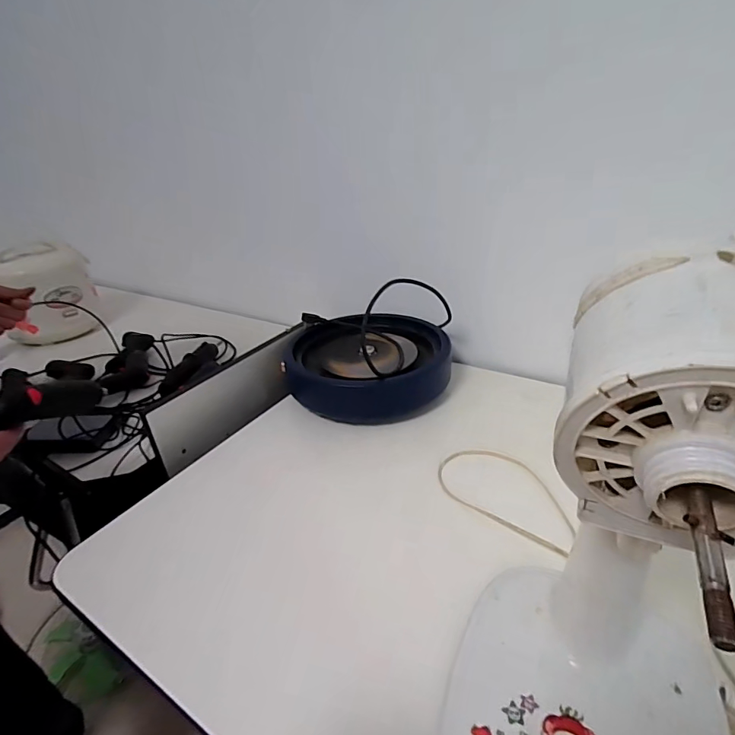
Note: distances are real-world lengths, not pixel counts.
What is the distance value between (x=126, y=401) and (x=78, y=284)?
17.37 inches

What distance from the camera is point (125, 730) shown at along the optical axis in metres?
0.96

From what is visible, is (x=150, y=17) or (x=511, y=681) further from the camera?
(x=150, y=17)

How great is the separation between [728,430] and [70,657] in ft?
4.71

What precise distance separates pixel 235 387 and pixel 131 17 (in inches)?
37.16

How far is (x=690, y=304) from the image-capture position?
7.14 inches

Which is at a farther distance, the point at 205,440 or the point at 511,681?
the point at 205,440

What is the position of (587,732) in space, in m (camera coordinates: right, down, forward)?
(0.154, 0.256, 0.303)

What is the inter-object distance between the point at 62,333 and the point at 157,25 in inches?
31.49

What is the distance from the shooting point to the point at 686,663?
0.33 m

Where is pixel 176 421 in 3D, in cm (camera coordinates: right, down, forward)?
(-30.1, 8.6, 67.9)

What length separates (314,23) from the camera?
4.109ft

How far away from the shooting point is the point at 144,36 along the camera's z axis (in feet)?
3.48

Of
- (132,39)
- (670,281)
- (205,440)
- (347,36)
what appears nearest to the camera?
(670,281)

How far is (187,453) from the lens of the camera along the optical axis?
2.345 ft

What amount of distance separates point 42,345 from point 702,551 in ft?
4.17

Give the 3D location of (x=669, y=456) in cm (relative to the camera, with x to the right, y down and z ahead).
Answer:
(11.9, 3.5, 17.0)

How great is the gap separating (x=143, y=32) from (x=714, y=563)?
1.43 m

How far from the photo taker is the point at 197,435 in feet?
2.39

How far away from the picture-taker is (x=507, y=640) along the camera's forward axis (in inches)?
14.18

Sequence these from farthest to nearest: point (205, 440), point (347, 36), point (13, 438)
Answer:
point (347, 36)
point (205, 440)
point (13, 438)

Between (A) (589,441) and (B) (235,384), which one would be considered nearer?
(A) (589,441)

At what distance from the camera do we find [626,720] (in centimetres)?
30.8
